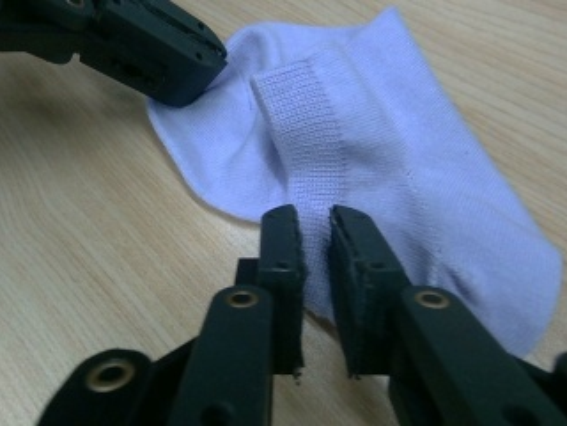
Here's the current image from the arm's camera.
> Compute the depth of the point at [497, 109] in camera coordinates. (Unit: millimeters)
129 mm
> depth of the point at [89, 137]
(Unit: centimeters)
13.9 cm
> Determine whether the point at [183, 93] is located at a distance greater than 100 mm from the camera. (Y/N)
Y
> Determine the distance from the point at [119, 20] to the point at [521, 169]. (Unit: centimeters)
12.8 cm
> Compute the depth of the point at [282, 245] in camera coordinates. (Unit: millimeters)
79 mm
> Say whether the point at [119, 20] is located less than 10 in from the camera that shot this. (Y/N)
Y
